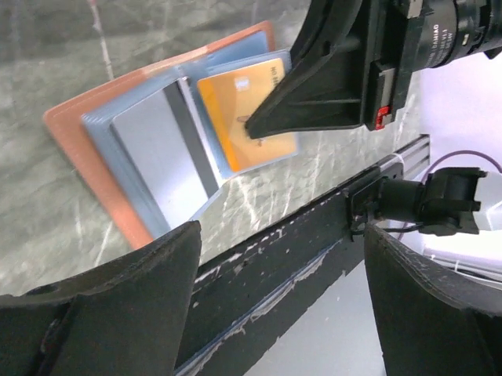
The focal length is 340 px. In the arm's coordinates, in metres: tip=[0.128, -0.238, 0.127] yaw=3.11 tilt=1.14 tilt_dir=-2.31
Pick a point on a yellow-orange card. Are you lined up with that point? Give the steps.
Yellow-orange card: at (244, 114)
Where the gripper would land if lowered straight down: (136, 202)
Gap right in the picture ≈ 0.064 m
Gap up in the picture ≈ 0.059 m
Picture right, in the arm's axes = (cos(yaw), sin(yaw)) = (cos(3.11), sin(3.11)) = (-1.000, 0.032)
Picture up, in the arm's axes = (-sin(yaw), cos(yaw)) = (-0.032, -1.000)
Move = gap right × picture right + gap up × picture up = 0.064 × (-1.000, 0.032) + 0.059 × (-0.032, -1.000) = (-0.066, -0.057) m
Target = tip + move = (0.128, -0.238) + (-0.066, -0.057) = (0.062, -0.295) m
Length of the move = √((-0.066)² + (-0.057)²) = 0.087 m
Lined up (within 0.02 m)? 0.087 ≥ 0.02, so no
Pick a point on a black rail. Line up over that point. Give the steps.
Black rail: at (294, 235)
Where the gripper would land if lowered straight down: (136, 202)
Gap right in the picture ≈ 0.175 m
Gap up in the picture ≈ -0.058 m
Picture right, in the arm's axes = (cos(yaw), sin(yaw)) = (cos(3.11), sin(3.11)) = (-1.000, 0.032)
Picture up, in the arm's axes = (-sin(yaw), cos(yaw)) = (-0.032, -1.000)
Move = gap right × picture right + gap up × picture up = 0.175 × (-1.000, 0.032) + (-0.058) × (-0.032, -1.000) = (-0.173, 0.064) m
Target = tip + move = (0.128, -0.238) + (-0.173, 0.064) = (-0.045, -0.174) m
Length of the move = √((-0.173)² + 0.064²) = 0.184 m
Lined up already (within 0.02 m)? 0.184 ≥ 0.02, so no
